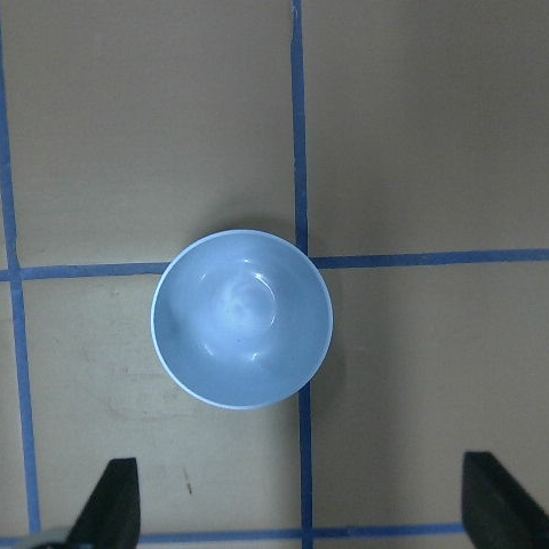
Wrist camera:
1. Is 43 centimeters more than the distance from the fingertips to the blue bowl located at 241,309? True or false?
True
